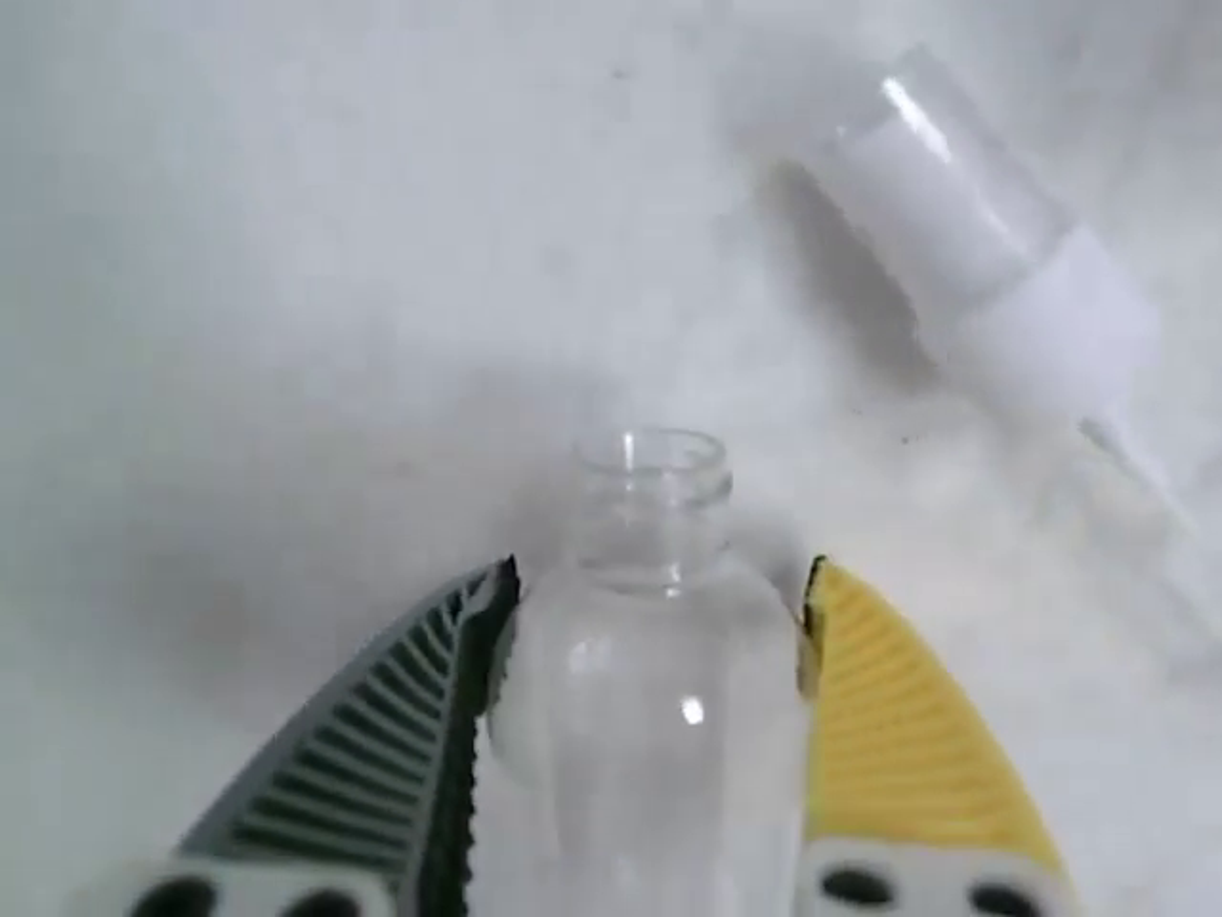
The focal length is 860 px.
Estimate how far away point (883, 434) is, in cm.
12.1
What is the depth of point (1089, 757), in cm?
13.5
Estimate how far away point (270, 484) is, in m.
0.128
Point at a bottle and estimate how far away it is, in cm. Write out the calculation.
Pixel: (652, 717)
Edge pixels: (505, 672), (793, 672)
Span in the image = 793 - 505 = 288 px
Actual span: about 3.6 cm
Depth = focal length * actual span / span in the image = 860 * 3.6 / 288 = 10.8 cm
